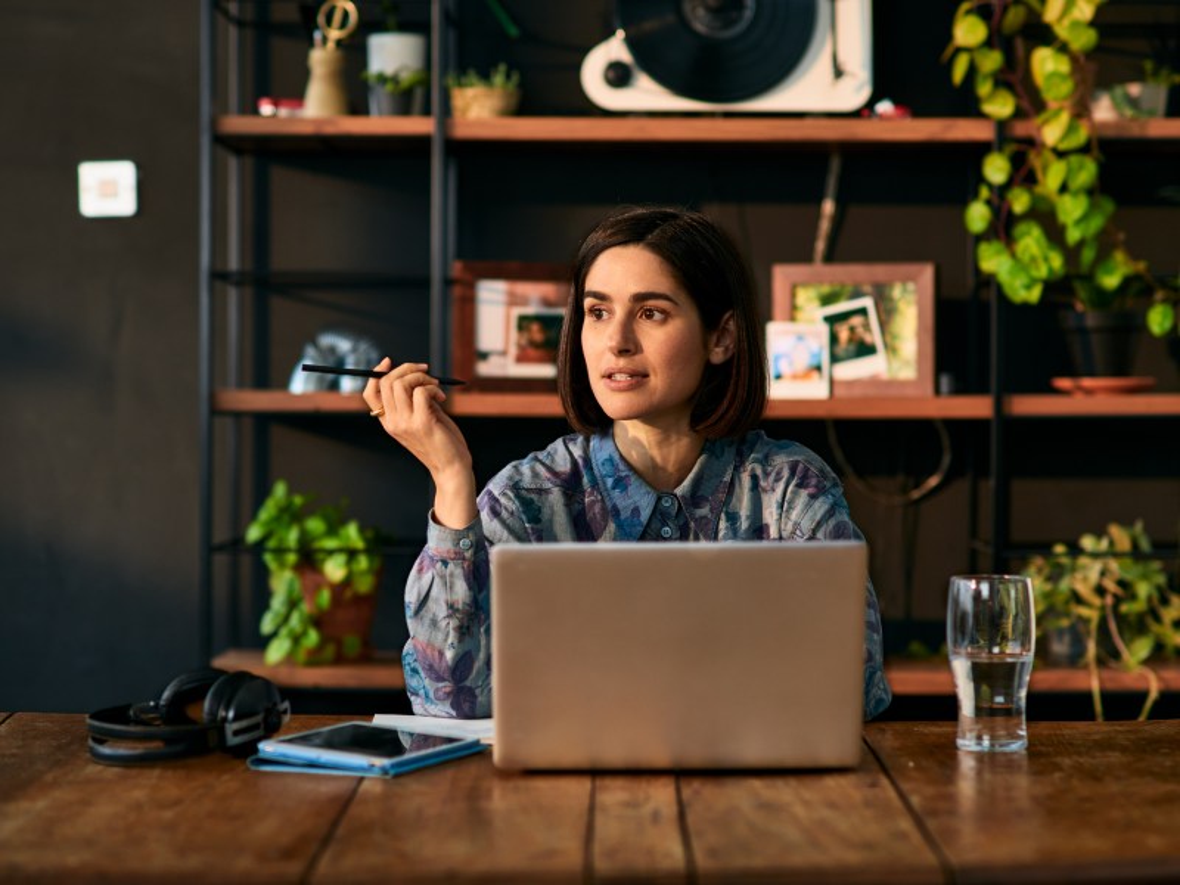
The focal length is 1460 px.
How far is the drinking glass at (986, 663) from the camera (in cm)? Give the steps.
Opposite edges: (991, 574), (991, 751)
Actual size ≈ 16.3 cm
Apparent size = 751 - 574 = 177 px
Distance = focal length · actual size / apparent size = 1460 · 16.3 / 177 = 134.5 cm
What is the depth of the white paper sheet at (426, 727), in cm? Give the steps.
Opposite edges: (372, 722), (494, 729)
Actual size ≈ 12.1 cm
Apparent size = √((494 - 372)² + (729 - 722)²) = 122 px
Distance = focal length · actual size / apparent size = 1460 · 12.1 / 122 = 144.8 cm
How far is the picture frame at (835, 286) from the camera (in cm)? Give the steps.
Opposite edges: (771, 316), (935, 316)
Actual size ≈ 34.6 cm
Apparent size = 935 - 771 = 164 px
Distance = focal length · actual size / apparent size = 1460 · 34.6 / 164 = 308.0 cm
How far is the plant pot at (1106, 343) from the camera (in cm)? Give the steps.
Opposite edges: (1062, 329), (1142, 329)
Actual size ≈ 16.6 cm
Apparent size = 1142 - 1062 = 80 px
Distance = focal length · actual size / apparent size = 1460 · 16.6 / 80 = 303.0 cm
